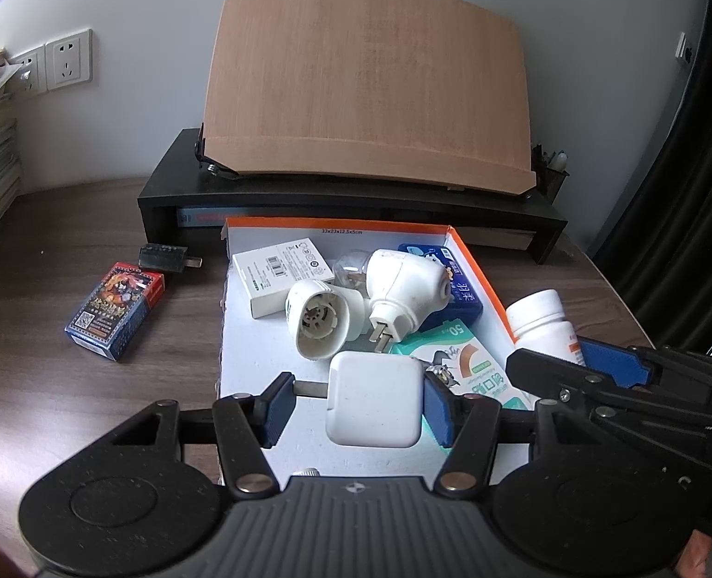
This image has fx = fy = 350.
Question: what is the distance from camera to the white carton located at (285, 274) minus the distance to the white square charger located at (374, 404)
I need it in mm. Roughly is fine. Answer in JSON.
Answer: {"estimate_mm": 157}

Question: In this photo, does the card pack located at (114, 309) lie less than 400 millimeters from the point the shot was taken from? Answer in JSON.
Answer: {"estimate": true}

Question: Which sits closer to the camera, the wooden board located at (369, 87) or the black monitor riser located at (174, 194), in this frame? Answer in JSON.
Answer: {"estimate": "black monitor riser"}

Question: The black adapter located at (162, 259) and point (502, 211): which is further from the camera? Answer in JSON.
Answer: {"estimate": "point (502, 211)"}

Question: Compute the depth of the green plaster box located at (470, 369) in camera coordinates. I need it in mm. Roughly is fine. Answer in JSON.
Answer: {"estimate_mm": 243}

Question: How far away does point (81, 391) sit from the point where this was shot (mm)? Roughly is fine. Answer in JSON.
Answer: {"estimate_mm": 200}

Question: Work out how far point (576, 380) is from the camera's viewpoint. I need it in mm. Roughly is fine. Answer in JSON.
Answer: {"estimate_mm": 105}

